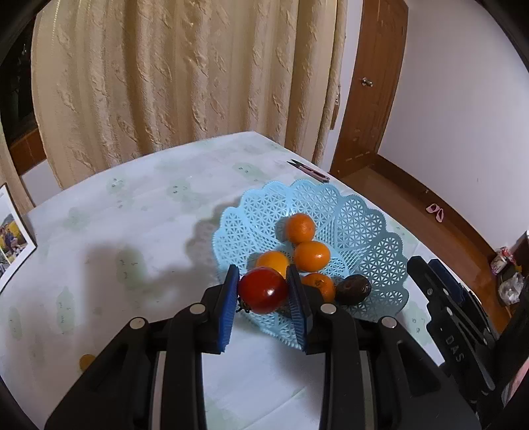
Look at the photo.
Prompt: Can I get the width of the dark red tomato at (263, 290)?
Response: 26 mm.

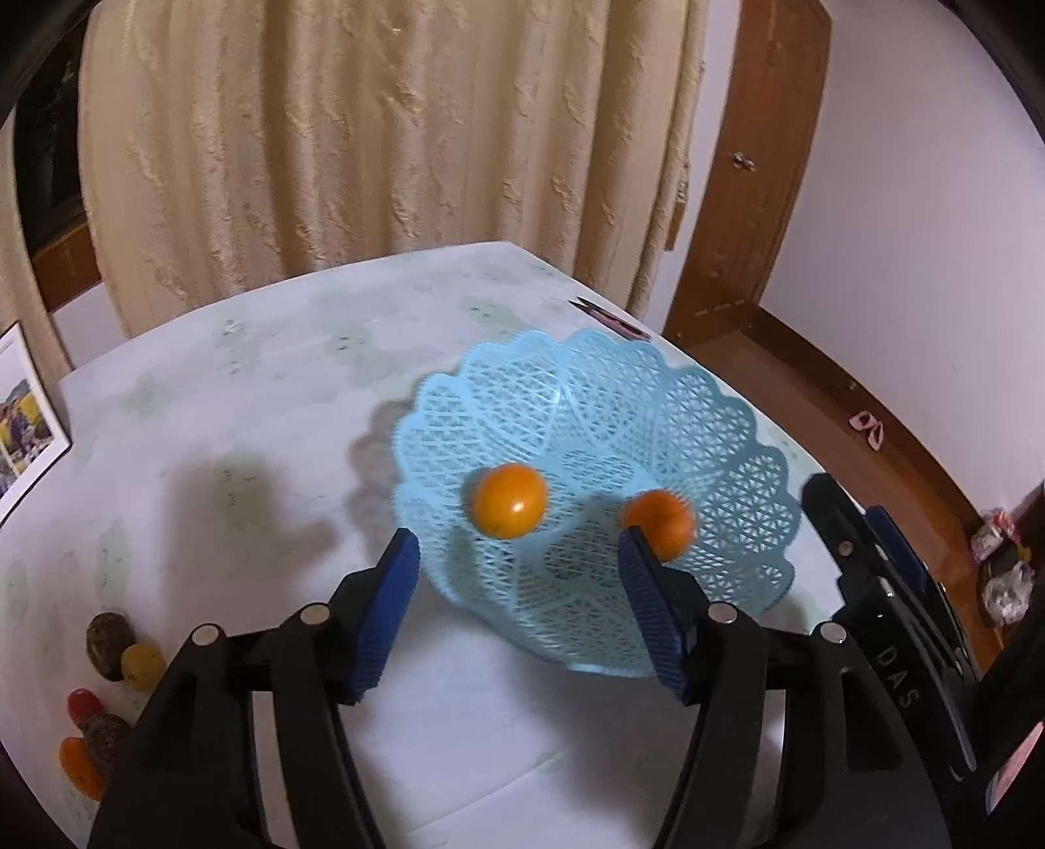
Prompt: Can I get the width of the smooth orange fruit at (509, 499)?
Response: 37 mm.

